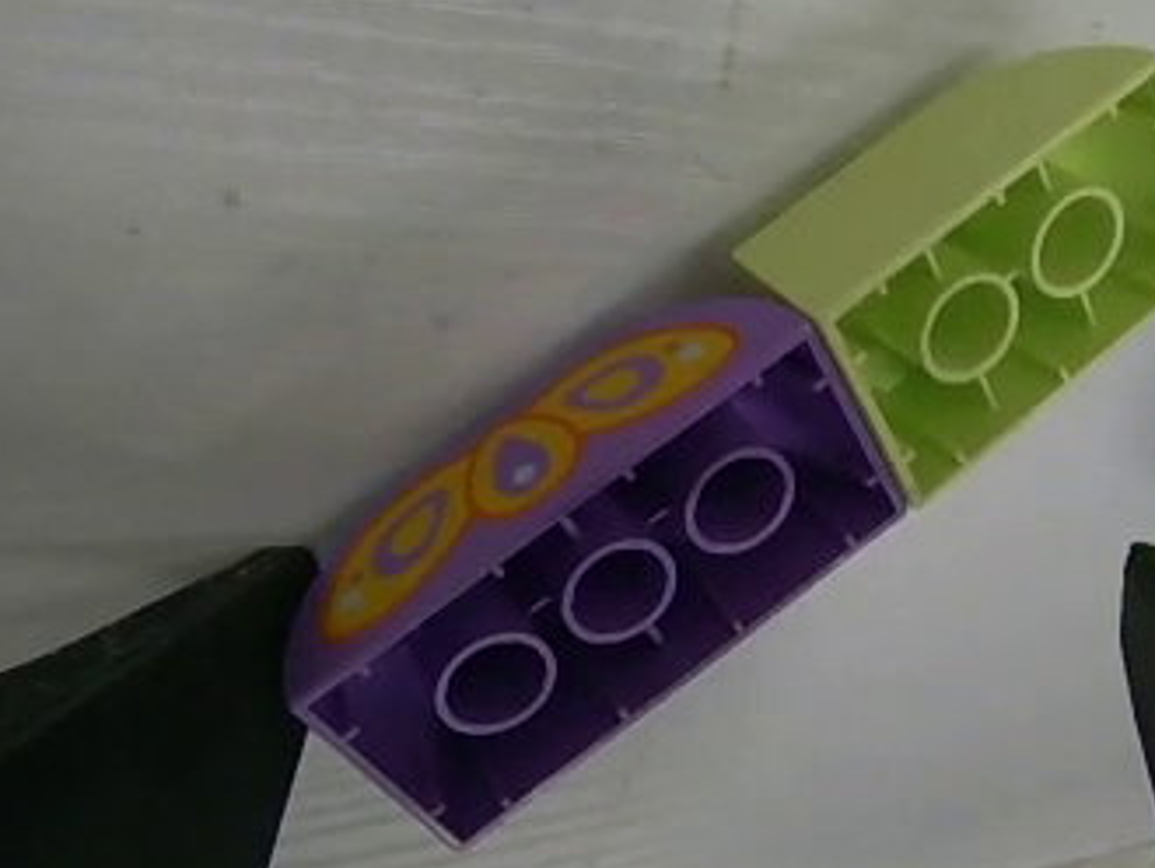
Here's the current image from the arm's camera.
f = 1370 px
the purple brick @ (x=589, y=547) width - 3.4 centimetres
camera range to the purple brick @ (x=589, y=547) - 13.3 centimetres
